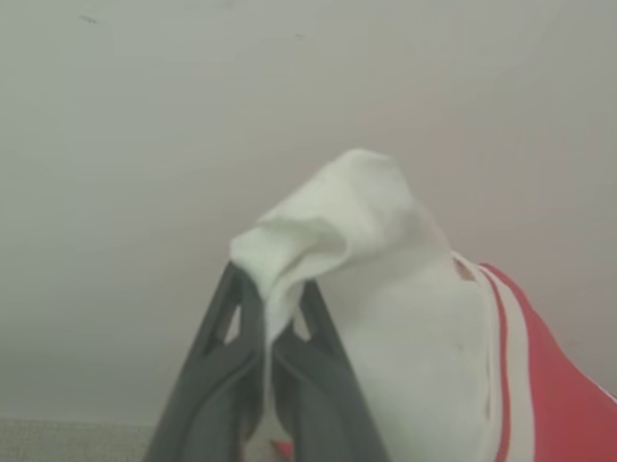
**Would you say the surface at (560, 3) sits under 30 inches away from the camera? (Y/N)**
Y

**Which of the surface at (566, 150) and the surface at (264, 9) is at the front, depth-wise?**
The surface at (264, 9) is nearer the lens.

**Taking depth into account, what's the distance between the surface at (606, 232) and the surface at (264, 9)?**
Somewhere around 12.0 inches.

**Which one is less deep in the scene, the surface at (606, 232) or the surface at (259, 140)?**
The surface at (259, 140) is closer to the camera.

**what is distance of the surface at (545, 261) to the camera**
That's 17.3 inches.

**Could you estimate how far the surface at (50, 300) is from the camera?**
Roughly 15.4 inches.

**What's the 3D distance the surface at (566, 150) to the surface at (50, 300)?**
I'd say 15.0 inches.

